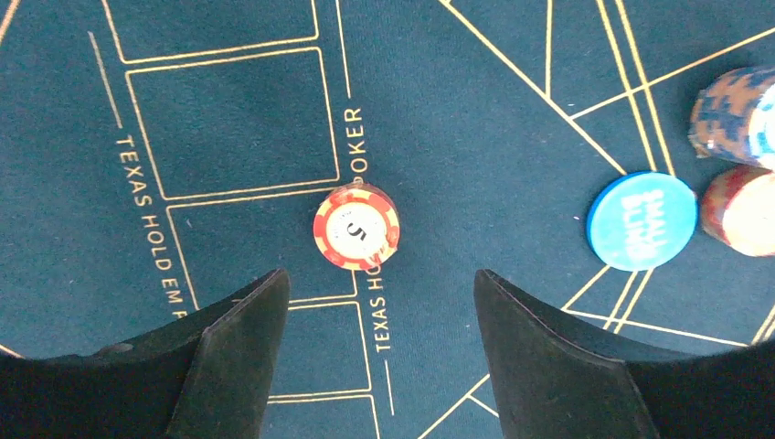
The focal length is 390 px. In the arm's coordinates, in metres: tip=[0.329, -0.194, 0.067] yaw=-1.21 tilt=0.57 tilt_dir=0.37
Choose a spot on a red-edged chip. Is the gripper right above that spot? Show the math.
Red-edged chip: pixel (356, 229)
Spot straight below the gripper: (385, 240)
Error right in the picture ≈ -0.013 m
Error up in the picture ≈ 0.006 m
Picture right, in the arm's axes = (cos(yaw), sin(yaw)) = (cos(-1.21), sin(-1.21)) = (0.353, -0.936)
Picture up, in the arm's axes = (-sin(yaw), cos(yaw)) = (0.936, 0.353)
Move = error right * picture right + error up * picture up = -0.013 * (0.353, -0.936) + 0.006 * (0.936, 0.353) = (0.001, 0.014) m
New position = tip + move = (0.329, -0.194) + (0.001, 0.014) = (0.330, -0.180) m
Length of the move = sqrt(0.001^2 + 0.014^2) = 0.014 m
Lined up (within 0.02 m)? 0.014 < 0.02, so yes
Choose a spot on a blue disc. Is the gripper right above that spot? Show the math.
Blue disc: pixel (642, 219)
Spot straight below the gripper: (385, 240)
Error right in the picture ≈ 0.123 m
Error up in the picture ≈ 0.009 m
Picture right, in the arm's axes = (cos(yaw), sin(yaw)) = (cos(-1.21), sin(-1.21)) = (0.353, -0.936)
Picture up, in the arm's axes = (-sin(yaw), cos(yaw)) = (0.936, 0.353)
Move = error right * picture right + error up * picture up = 0.123 * (0.353, -0.936) + 0.009 * (0.936, 0.353) = (0.052, -0.112) m
New position = tip + move = (0.329, -0.194) + (0.052, -0.112) = (0.381, -0.306) m
Length of the move = sqrt(0.052^2 + (-0.112)^2) = 0.123 m
Lined up (within 0.02 m)? 0.123 >= 0.02, so no
